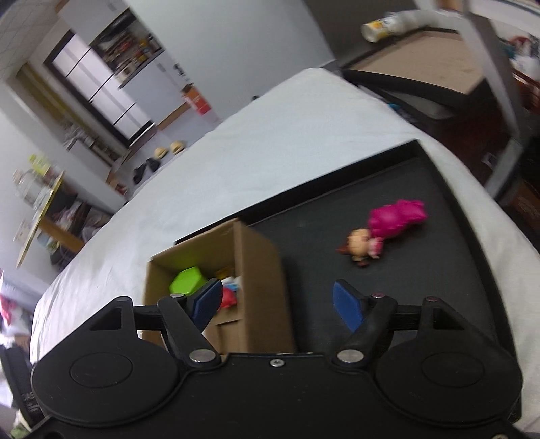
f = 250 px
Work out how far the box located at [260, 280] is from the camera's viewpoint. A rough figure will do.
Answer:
9 inches
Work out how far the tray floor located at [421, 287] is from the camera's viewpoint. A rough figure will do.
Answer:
8 inches
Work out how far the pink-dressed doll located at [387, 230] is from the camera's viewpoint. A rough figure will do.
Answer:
9 inches
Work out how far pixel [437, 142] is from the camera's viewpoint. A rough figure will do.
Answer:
11 inches
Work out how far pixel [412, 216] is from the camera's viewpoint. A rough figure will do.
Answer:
9 inches
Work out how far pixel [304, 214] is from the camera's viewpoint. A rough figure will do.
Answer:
13 inches
